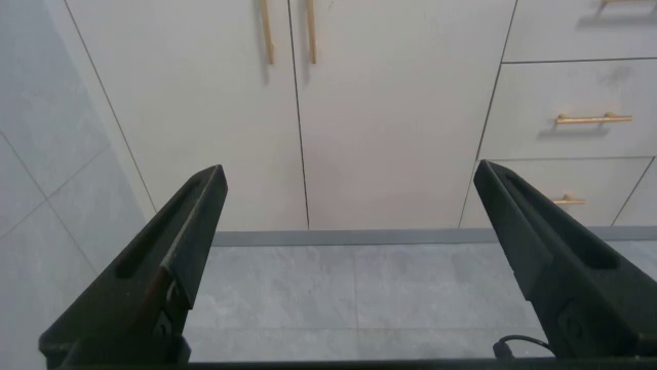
[request] Assess if the point at (333, 299) is at a larger distance from the camera than the point at (242, 79). (Y/N)
[reply] Y
[request] Assess if the point at (106, 83) is at a larger distance from the camera than the point at (366, 336). (Y/N)
[reply] N
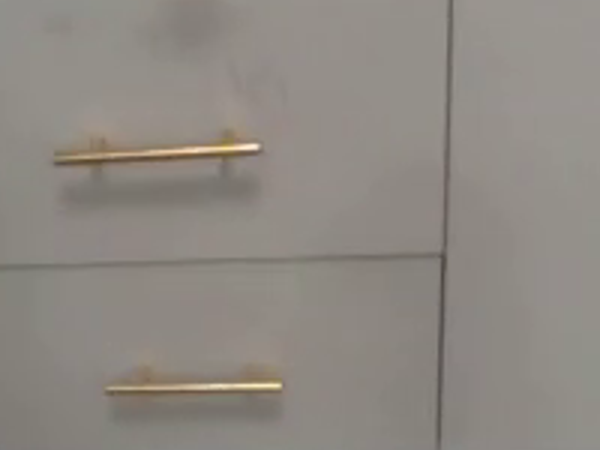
[request] Assess if the point at (232, 433) is at a larger distance from the camera than the point at (226, 232). (Y/N)
[reply] Y
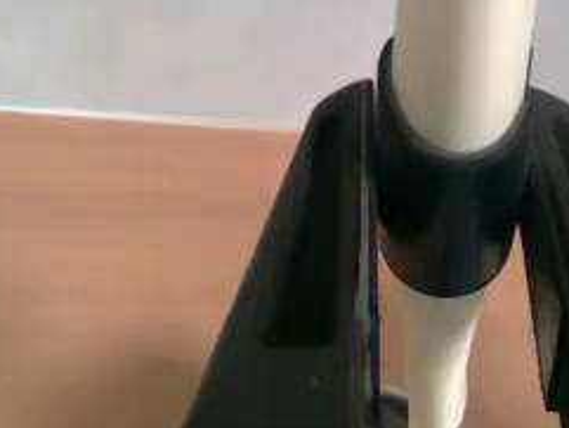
[request] Assess if the point at (145, 117) is at a larger distance from the camera than the point at (72, 306). (Y/N)
[reply] Y
